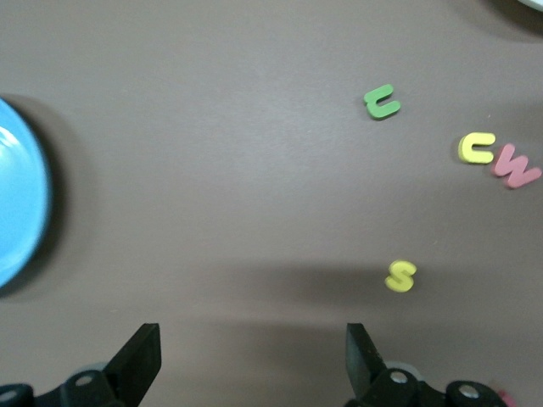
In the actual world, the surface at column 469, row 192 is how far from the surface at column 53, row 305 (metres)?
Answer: Approx. 0.383 m.
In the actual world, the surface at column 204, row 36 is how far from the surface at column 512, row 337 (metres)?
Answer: Approx. 0.358 m.
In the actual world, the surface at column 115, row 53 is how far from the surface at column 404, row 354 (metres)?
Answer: Approx. 0.363 m.
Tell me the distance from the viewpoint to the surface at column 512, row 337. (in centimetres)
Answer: Approx. 26.5 cm.
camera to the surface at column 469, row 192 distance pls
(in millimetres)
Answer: Approx. 264 mm.
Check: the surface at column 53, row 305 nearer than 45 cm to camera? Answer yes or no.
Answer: Yes.
